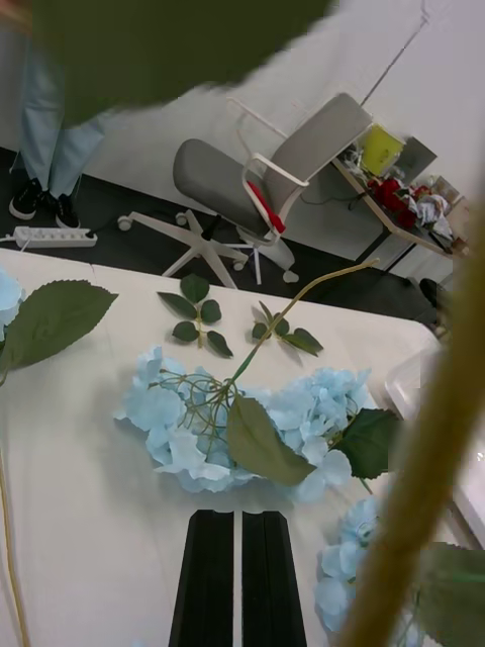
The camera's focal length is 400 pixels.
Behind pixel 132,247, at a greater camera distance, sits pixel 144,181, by 0.28 metres.
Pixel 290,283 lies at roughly 2.49 metres from the camera.
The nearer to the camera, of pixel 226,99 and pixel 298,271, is pixel 226,99.
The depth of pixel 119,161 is 1.98 metres.
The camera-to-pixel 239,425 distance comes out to 0.38 metres.
